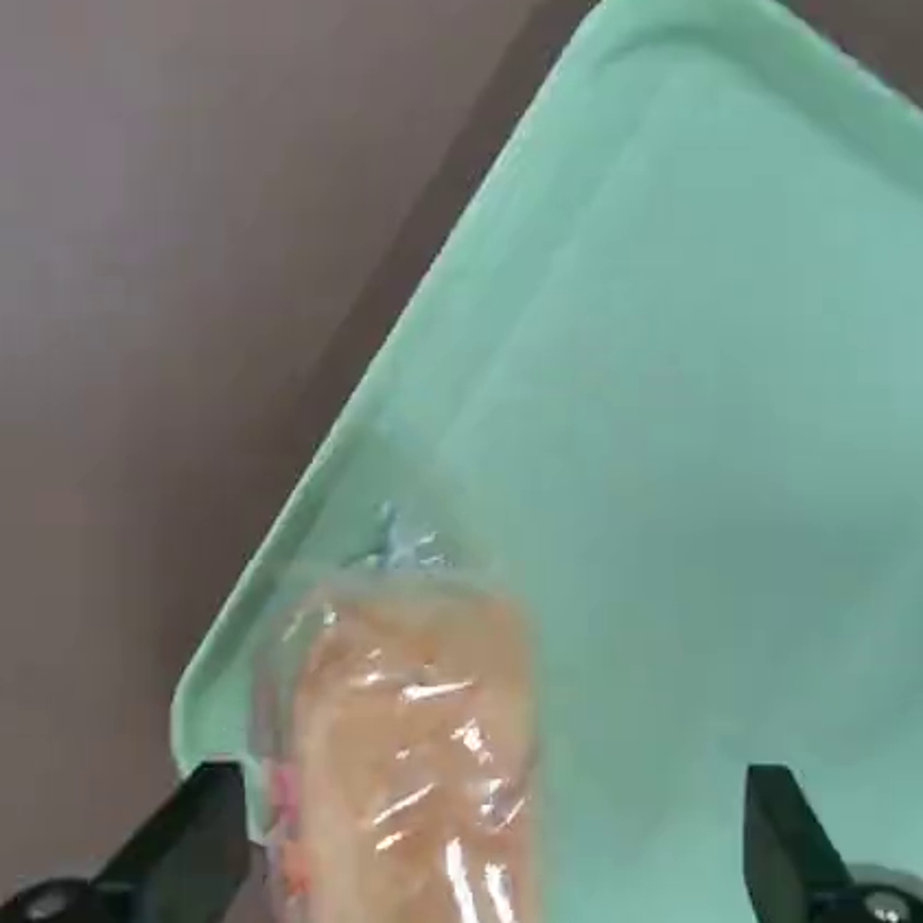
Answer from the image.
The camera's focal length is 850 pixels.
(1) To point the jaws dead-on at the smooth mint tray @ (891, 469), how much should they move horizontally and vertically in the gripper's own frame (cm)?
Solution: right: 10.7 cm and up: 4.8 cm
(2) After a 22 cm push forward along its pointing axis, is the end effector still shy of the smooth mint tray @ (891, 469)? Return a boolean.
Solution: false
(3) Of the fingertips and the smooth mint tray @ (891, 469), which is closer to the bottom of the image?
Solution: the fingertips
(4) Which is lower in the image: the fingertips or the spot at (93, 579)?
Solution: the fingertips
